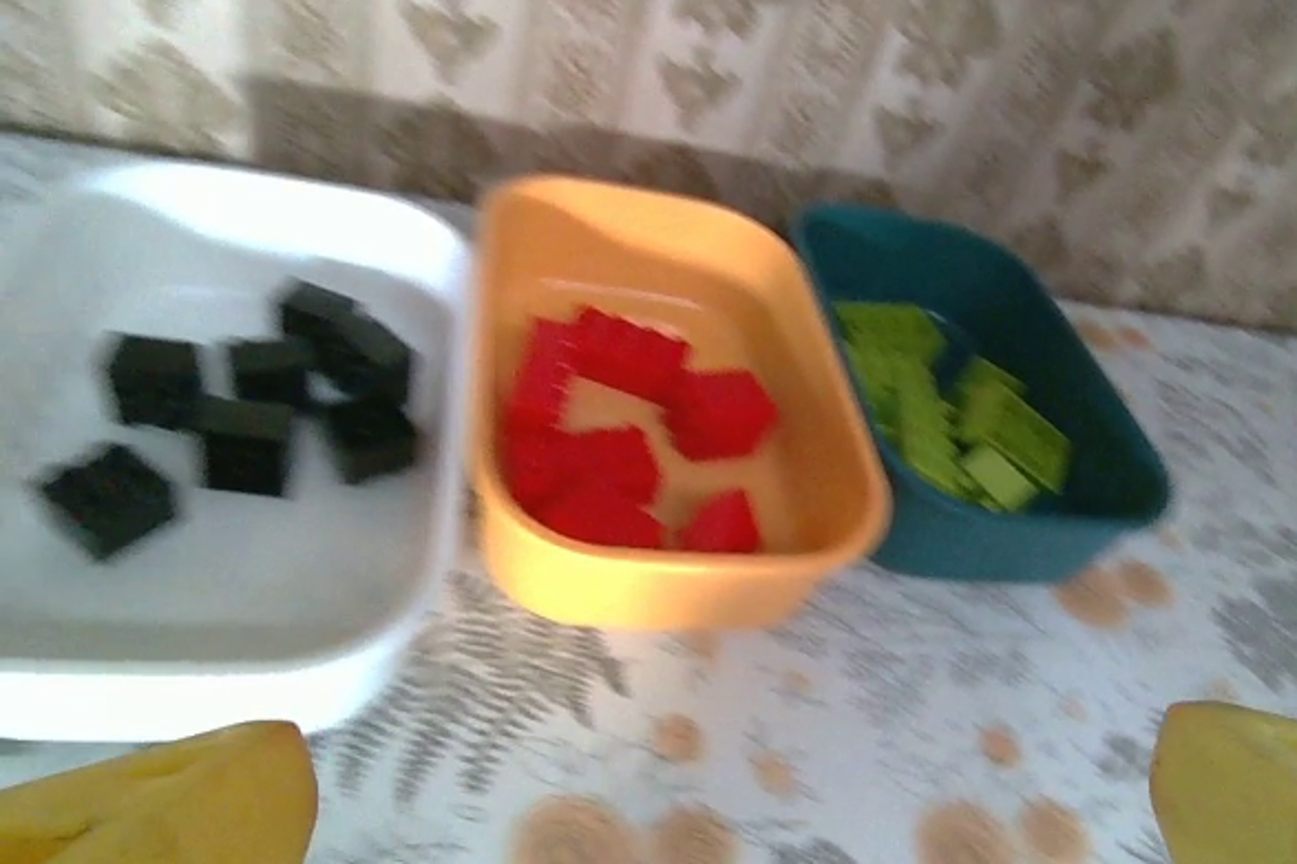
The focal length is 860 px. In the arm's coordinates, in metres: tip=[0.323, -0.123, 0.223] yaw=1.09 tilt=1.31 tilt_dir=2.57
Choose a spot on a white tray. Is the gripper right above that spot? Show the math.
White tray: at (244, 639)
Spot straight below the gripper: below the picture
Gap right in the picture: about -0.112 m
Gap up in the picture: about 0.129 m
Picture right, in the arm's axes = (cos(yaw), sin(yaw)) = (cos(1.09), sin(1.09)) = (0.462, 0.887)
Picture up, in the arm's axes = (-sin(yaw), cos(yaw)) = (-0.887, 0.462)
Move = gap right * picture right + gap up * picture up = -0.112 * (0.462, 0.887) + 0.129 * (-0.887, 0.462) = (-0.166, -0.040) m
Goal = tip + move = (0.323, -0.123) + (-0.166, -0.040) = (0.157, -0.163) m
Distance to move = sqrt((-0.166)^2 + (-0.040)^2) = 0.171 m
Lined up (within 0.02 m)? 0.171 >= 0.02, so no
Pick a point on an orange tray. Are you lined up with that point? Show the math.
Orange tray: at (663, 573)
Spot straight below the gripper: below the picture
Gap right in the picture: about 0.023 m
Gap up in the picture: about 0.143 m
Picture right, in the arm's axes = (cos(yaw), sin(yaw)) = (cos(1.09), sin(1.09)) = (0.462, 0.887)
Picture up, in the arm's axes = (-sin(yaw), cos(yaw)) = (-0.887, 0.462)
Move = gap right * picture right + gap up * picture up = 0.023 * (0.462, 0.887) + 0.143 * (-0.887, 0.462) = (-0.116, 0.086) m
Goal = tip + move = (0.323, -0.123) + (-0.116, 0.086) = (0.207, -0.037) m
Distance to move = sqrt((-0.116)^2 + 0.086^2) = 0.144 m
Lined up (within 0.02 m)? 0.144 >= 0.02, so no
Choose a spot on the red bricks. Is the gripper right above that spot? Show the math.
Red bricks: at (630, 440)
Spot straight below the gripper: below the picture
Gap right in the picture: about 0.011 m
Gap up in the picture: about 0.239 m
Picture right, in the arm's axes = (cos(yaw), sin(yaw)) = (cos(1.09), sin(1.09)) = (0.462, 0.887)
Picture up, in the arm's axes = (-sin(yaw), cos(yaw)) = (-0.887, 0.462)
Move = gap right * picture right + gap up * picture up = 0.011 * (0.462, 0.887) + 0.239 * (-0.887, 0.462) = (-0.207, 0.120) m
Goal = tip + move = (0.323, -0.123) + (-0.207, 0.120) = (0.116, -0.003) m
Distance to move = sqrt((-0.207)^2 + 0.120^2) = 0.239 m
Lined up (within 0.02 m)? 0.239 >= 0.02, so no
